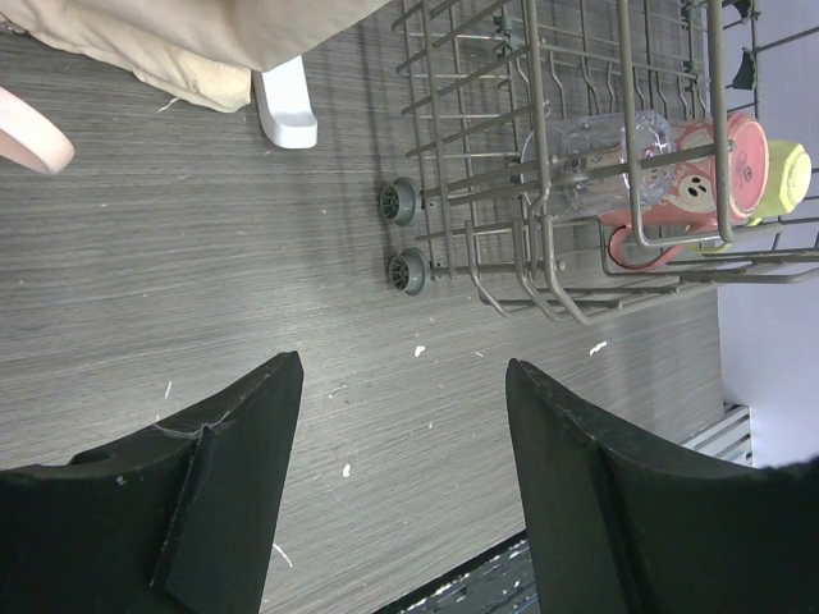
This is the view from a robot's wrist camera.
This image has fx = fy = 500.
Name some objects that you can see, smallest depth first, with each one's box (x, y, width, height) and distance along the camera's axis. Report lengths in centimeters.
white plastic handle: [0, 87, 74, 87]; 19.6 cm
beige cloth: [0, 0, 386, 111]; 21.7 cm
white plastic handle: [253, 56, 64, 92]; 31.2 cm
clear glass cup: [546, 110, 128, 109]; 37.0 cm
pink mug: [599, 113, 170, 158]; 39.2 cm
gray dish rack: [380, 0, 439, 325]; 43.9 cm
yellow-green cup: [692, 139, 119, 114]; 44.9 cm

